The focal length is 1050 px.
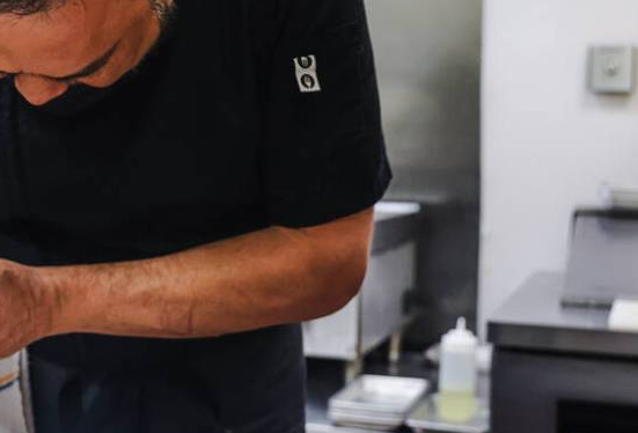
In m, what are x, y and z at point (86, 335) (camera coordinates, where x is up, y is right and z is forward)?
(-0.17, -0.33, 1.46)

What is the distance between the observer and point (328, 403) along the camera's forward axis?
2.50 metres

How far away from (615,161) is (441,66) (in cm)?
53

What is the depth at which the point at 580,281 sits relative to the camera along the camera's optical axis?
230 centimetres

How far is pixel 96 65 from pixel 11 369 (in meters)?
0.55

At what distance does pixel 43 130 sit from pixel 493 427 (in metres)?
1.14

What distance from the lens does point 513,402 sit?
6.87 feet

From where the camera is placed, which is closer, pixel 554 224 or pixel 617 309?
pixel 617 309

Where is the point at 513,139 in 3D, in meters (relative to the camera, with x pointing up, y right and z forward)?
(0.21, 0.52, 2.87)

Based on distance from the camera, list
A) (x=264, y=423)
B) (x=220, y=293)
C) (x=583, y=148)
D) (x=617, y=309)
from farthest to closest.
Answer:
1. (x=583, y=148)
2. (x=617, y=309)
3. (x=264, y=423)
4. (x=220, y=293)

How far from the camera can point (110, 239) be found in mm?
1448

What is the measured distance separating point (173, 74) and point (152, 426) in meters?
0.50

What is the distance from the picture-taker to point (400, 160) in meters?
2.94

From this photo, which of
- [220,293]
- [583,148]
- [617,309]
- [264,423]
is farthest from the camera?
[583,148]

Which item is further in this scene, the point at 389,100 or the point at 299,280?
the point at 389,100

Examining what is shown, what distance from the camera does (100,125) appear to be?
4.54 ft

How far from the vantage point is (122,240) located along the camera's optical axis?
4.75 feet

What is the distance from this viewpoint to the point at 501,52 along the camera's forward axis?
286 centimetres

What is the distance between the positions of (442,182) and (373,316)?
557 mm

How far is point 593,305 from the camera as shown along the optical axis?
7.38 ft

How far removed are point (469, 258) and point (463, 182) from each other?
21 cm

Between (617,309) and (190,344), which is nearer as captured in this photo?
(190,344)

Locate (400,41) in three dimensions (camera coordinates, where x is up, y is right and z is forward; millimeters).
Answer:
(486, 224, 2930)
